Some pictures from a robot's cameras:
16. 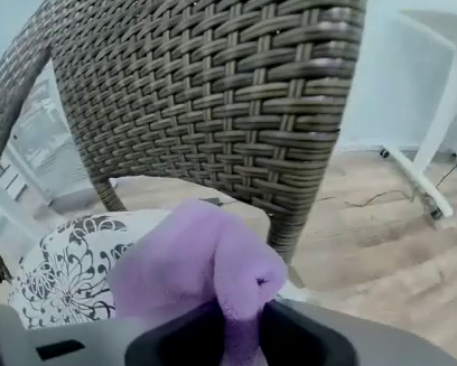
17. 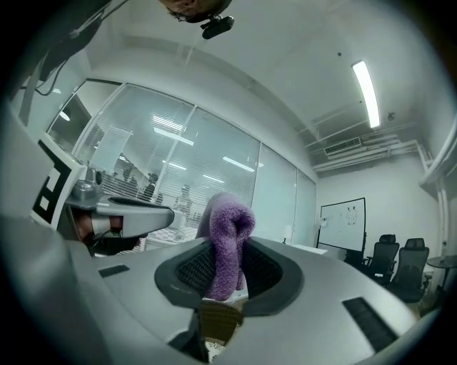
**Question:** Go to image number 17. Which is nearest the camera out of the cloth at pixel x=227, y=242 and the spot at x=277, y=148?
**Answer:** The cloth at pixel x=227, y=242

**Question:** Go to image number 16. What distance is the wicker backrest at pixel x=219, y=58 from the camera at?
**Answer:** 7.8 centimeters

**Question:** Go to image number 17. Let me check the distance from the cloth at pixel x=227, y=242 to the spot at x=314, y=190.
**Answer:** 326.6 centimeters

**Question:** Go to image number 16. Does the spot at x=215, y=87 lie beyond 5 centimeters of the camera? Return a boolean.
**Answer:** True

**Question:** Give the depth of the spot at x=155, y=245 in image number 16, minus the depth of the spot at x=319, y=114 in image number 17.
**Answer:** -151.3 centimeters

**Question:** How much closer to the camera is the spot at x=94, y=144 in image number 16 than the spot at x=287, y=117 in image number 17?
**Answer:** 193.1 centimeters

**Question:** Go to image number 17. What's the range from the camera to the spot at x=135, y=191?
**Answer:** 81.3 centimeters

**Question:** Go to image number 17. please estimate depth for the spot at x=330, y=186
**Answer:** 222.1 centimeters

